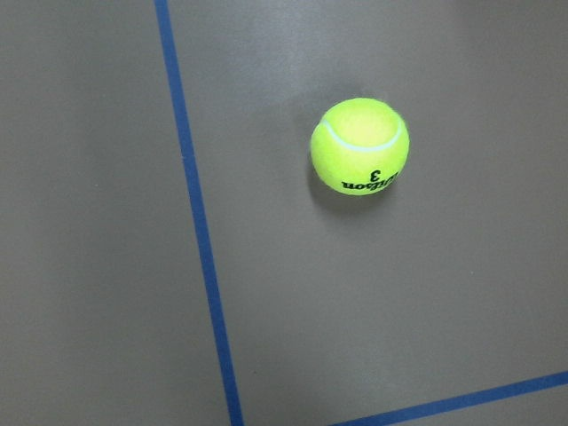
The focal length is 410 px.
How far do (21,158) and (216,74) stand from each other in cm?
16.9

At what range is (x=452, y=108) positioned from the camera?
329 mm

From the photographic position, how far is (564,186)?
1.076 ft

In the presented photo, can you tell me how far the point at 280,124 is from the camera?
0.328 m

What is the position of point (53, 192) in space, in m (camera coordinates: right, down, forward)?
(-0.182, -0.016, 0.326)

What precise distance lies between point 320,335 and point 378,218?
0.337 feet

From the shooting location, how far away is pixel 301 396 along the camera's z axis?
0.322 meters

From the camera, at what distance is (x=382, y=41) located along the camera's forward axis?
329mm

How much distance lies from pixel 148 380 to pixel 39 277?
0.119 m

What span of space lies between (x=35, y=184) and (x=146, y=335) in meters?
0.149

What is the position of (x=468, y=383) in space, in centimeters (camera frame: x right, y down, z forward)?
(14.6, 13.5, 32.3)

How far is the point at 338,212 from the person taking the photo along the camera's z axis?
32.7cm

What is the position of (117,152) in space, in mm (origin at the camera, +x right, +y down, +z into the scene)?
(-131, -48, 327)

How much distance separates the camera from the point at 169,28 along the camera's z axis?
0.329 m

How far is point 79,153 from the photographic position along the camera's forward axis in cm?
32.7

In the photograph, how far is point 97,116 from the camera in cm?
32.8

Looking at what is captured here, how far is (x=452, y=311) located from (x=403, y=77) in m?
0.190

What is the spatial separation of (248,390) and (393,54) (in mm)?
290
